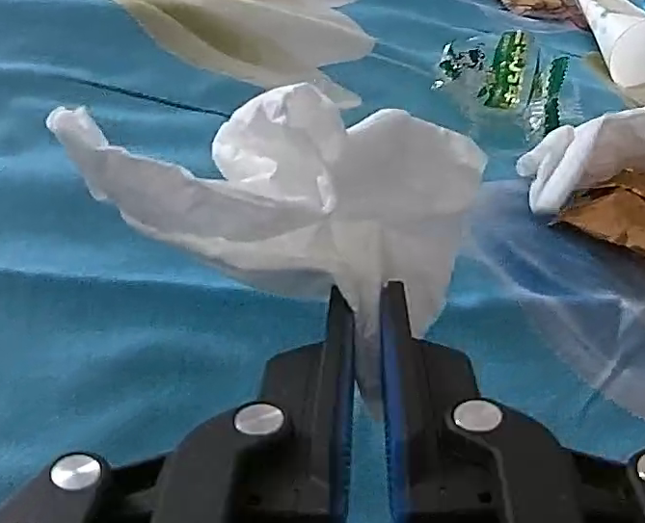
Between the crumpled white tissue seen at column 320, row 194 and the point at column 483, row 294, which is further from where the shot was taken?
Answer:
point at column 483, row 294
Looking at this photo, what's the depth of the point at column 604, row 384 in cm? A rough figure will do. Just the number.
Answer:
19
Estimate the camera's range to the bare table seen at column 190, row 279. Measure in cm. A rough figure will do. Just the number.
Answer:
Bare table not found.
